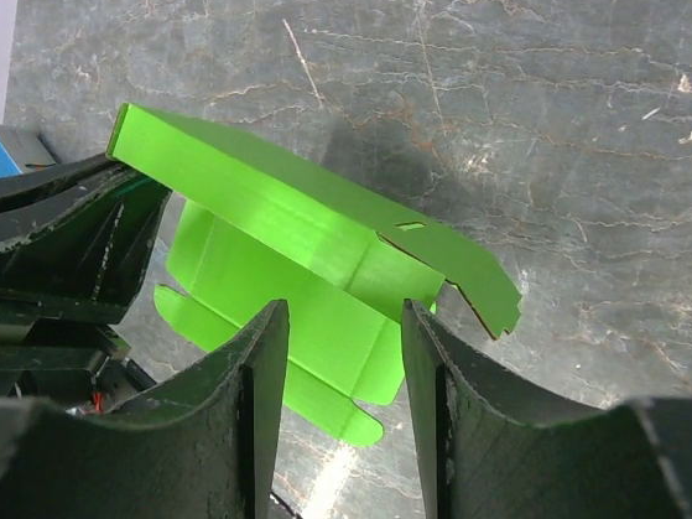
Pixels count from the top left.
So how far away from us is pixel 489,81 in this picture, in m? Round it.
0.26 meters

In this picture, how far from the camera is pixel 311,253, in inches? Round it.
6 inches

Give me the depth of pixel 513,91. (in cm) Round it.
26 centimeters

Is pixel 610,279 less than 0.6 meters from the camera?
yes

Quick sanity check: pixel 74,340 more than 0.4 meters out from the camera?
no

